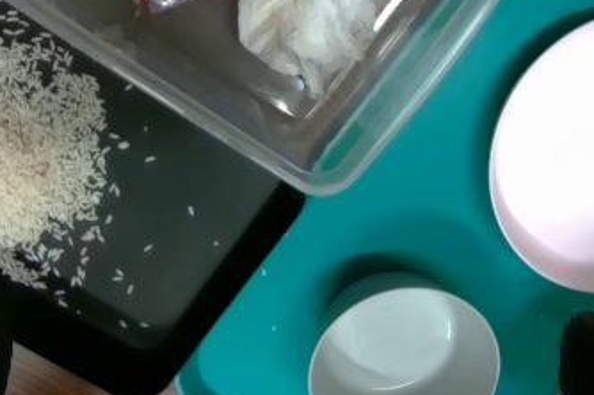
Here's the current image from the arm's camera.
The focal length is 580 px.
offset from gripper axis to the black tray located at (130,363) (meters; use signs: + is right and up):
(-0.105, -0.239)
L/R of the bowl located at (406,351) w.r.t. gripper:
right
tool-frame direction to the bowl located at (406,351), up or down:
down
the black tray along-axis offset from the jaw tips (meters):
0.206
